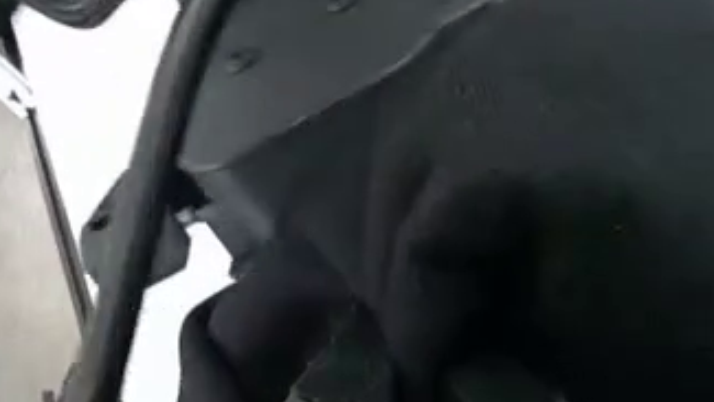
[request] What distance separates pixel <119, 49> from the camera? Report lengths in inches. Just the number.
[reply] 19.6
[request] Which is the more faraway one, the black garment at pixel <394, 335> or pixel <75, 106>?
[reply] pixel <75, 106>
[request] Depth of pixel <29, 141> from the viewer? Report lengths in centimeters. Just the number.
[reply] 54.8
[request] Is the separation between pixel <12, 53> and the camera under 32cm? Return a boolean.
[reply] False
